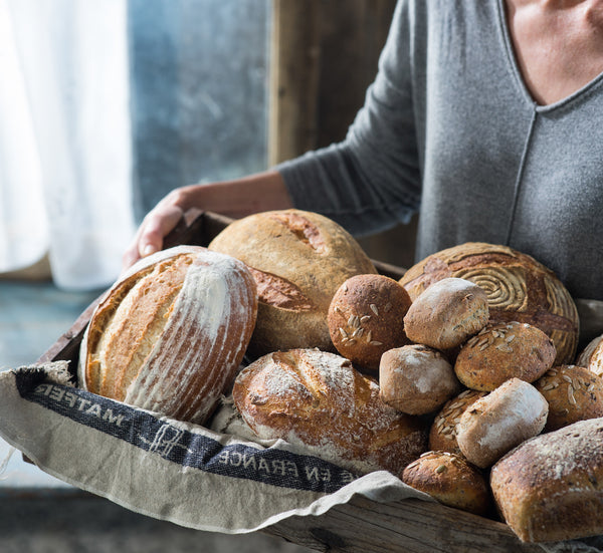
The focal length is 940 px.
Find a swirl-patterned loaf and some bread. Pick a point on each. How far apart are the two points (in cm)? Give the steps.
Swirl-patterned loaf: pixel (507, 288), depth ~ 125.6 cm
Bread: pixel (327, 411), depth ~ 113.1 cm
Difference in the image plane ~ 28.5 cm
Depth difference = 125.6 - 113.1 = 12.5 cm
Total distance = sqrt(difference in the image plane**2 + depth difference**2) = sqrt(28.5**2 + 12.5**2) = 31.1 cm
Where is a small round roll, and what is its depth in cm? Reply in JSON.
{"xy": [505, 355], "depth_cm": 106.0}
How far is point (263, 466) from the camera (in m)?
1.085
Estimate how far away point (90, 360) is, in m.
1.215
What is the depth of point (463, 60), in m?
1.534
